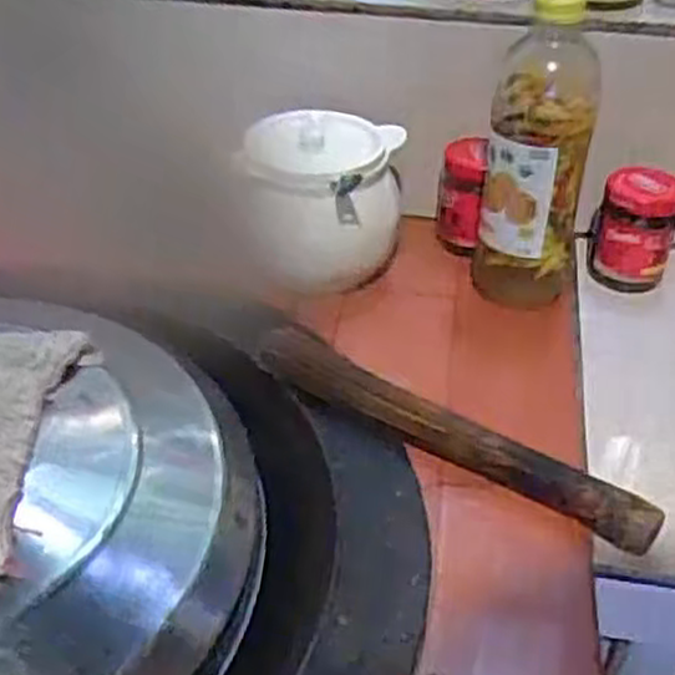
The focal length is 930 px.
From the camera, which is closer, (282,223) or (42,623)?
(42,623)

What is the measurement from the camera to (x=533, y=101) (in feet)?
2.333

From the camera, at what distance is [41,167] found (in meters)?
1.053

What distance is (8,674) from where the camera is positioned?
1.608 ft

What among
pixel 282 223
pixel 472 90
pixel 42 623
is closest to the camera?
pixel 42 623

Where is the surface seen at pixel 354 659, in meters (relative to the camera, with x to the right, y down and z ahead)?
(0.010, 0.186, 0.542)

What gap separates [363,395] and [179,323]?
0.159 metres

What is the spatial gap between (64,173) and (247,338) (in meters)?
0.456

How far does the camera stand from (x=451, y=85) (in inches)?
34.55

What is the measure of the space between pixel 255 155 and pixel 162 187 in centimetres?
33.6

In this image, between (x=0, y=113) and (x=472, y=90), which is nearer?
(x=472, y=90)

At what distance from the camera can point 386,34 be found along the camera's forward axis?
0.830m

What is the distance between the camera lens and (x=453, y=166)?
2.710 ft

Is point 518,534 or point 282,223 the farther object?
point 282,223

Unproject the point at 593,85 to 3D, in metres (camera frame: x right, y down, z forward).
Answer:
(0.196, -0.193, 0.710)

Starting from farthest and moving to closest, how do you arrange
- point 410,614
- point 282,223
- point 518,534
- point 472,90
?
point 472,90
point 282,223
point 518,534
point 410,614

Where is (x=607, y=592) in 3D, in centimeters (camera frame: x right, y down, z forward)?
(17.7, 16.7, 61.6)

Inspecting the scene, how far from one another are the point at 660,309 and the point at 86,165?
634mm

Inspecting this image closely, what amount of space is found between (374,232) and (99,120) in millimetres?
384

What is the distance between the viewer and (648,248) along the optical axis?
81.9 cm

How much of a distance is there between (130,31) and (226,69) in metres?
0.096

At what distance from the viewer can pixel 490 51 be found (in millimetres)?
827

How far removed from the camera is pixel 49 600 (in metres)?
0.511
